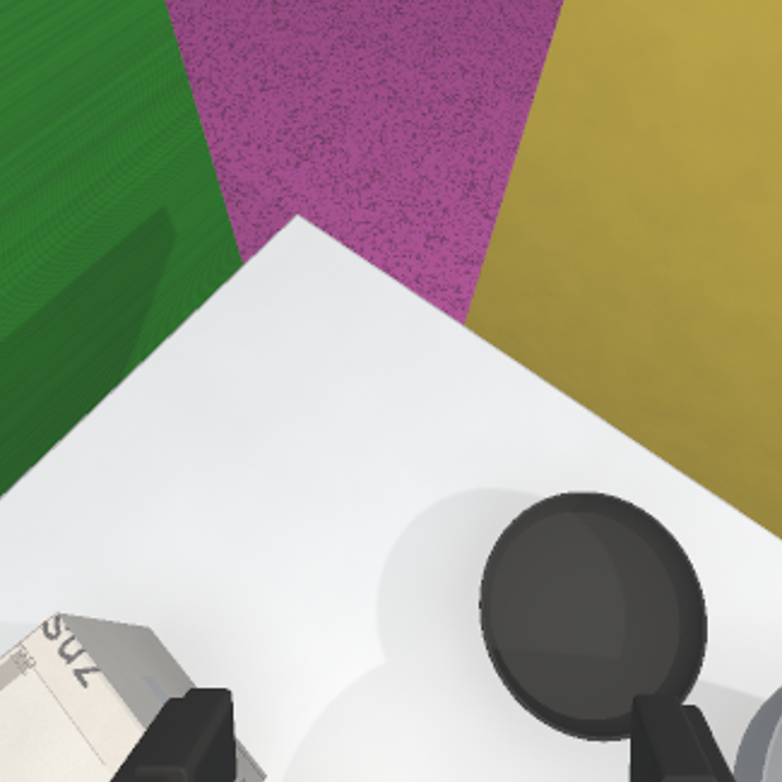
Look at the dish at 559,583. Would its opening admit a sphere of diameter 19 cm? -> no
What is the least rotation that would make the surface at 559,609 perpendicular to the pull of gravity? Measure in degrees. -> 0
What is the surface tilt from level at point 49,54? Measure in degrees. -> 90
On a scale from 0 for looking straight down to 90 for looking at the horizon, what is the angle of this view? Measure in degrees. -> 22
